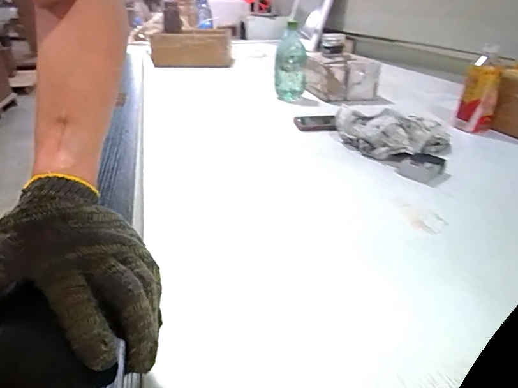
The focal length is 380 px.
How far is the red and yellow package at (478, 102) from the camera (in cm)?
81.6
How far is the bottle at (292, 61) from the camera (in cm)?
108.1
